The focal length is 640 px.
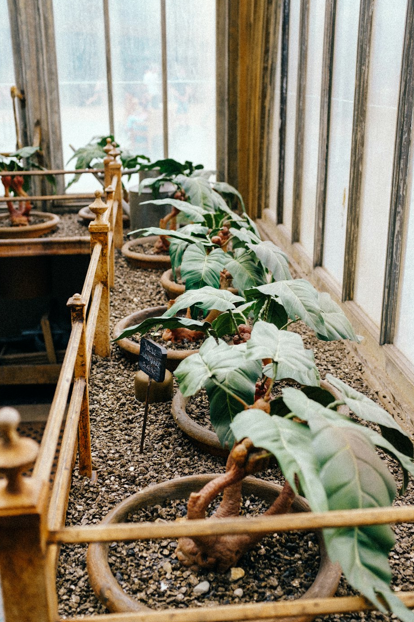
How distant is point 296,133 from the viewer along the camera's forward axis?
4.01 m

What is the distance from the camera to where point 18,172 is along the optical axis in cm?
463

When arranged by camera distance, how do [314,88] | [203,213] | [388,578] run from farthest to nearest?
[314,88] > [203,213] > [388,578]

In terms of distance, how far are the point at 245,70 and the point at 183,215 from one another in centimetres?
242

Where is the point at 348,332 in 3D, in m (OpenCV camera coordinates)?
(0.43, 0.06, 1.92)

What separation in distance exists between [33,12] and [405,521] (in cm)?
511

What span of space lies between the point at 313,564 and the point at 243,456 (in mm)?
471

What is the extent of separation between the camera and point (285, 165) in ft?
14.8

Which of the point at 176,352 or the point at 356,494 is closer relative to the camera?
the point at 356,494

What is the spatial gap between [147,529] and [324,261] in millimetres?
2676

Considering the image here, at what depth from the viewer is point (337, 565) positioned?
1.50 m

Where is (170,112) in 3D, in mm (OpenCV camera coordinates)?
(-312, -1700, 5519)

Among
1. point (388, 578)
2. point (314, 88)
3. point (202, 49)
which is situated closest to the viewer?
point (388, 578)

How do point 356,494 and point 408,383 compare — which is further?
point 408,383

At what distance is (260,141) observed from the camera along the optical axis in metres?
5.16

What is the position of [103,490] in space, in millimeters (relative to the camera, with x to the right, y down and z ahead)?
(-318, 550, 1971)

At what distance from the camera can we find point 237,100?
5.46m

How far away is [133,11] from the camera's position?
17.2 feet

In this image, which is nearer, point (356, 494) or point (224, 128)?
point (356, 494)

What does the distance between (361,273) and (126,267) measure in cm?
183

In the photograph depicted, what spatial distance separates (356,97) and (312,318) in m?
1.39

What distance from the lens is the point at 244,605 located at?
110 centimetres

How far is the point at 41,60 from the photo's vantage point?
17.0 ft
